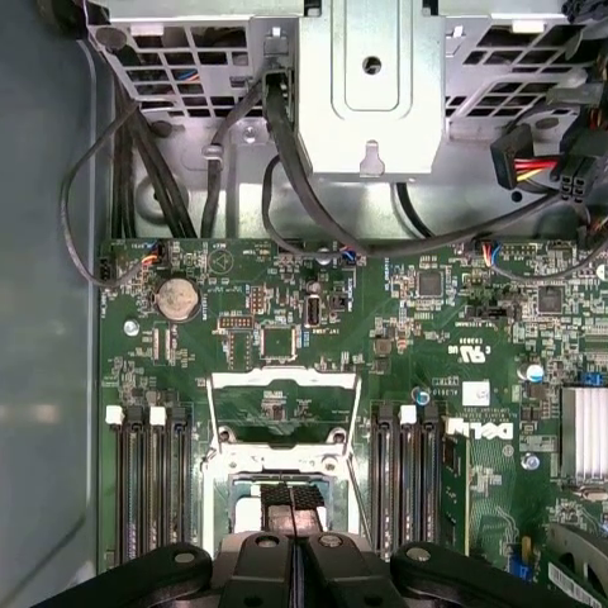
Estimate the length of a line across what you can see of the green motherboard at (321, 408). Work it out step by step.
True size ≈ 22.6 cm
Endpoints: (101, 401), (563, 416)
Size in pixels = √((563 - 101)² + (416 - 401)²) = 462 px
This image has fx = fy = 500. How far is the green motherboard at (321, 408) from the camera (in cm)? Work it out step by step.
Distance from the camera = focal length · true size / size in pixels = 500 · 22.6 / 462 = 24.5 cm
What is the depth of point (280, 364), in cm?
24.6
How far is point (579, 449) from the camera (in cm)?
23.0
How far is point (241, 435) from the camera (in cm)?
24.6
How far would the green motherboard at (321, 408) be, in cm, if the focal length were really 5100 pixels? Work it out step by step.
Distance from the camera = focal length · true size / size in pixels = 5100 · 22.6 / 462 = 249.5 cm
